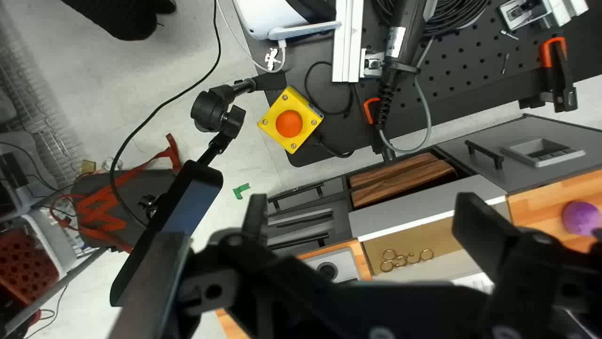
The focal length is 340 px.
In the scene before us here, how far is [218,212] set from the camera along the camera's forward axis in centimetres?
144.1

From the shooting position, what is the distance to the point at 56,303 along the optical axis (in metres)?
1.804

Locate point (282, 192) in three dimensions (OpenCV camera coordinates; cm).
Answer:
(-7.4, 8.8, 139.0)

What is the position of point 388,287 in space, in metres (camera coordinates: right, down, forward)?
(0.025, 0.033, 0.098)

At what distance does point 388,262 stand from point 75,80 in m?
1.357

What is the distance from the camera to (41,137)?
1.440 metres

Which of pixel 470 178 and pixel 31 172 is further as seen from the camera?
pixel 31 172

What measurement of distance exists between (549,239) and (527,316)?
0.178ft

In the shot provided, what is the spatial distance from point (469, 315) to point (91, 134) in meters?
1.629

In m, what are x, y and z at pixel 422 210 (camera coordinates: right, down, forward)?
(0.303, 0.101, 0.866)

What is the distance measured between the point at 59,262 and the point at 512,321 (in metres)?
1.709

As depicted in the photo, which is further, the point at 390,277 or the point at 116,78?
the point at 116,78

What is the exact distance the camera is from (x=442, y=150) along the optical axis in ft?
4.046

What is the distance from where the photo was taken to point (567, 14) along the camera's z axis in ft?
1.621

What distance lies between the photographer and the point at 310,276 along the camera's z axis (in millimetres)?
91

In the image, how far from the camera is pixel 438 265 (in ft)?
2.878

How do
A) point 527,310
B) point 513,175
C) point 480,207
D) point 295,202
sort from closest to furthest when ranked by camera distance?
point 527,310 → point 480,207 → point 513,175 → point 295,202

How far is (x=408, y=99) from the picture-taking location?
0.589m

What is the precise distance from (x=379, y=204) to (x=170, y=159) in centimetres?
85.8

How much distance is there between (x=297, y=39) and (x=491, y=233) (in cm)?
48.4

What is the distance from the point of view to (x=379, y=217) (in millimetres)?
920

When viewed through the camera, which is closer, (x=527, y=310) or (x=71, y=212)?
(x=527, y=310)

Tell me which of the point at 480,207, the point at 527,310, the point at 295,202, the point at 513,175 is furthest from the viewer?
the point at 295,202
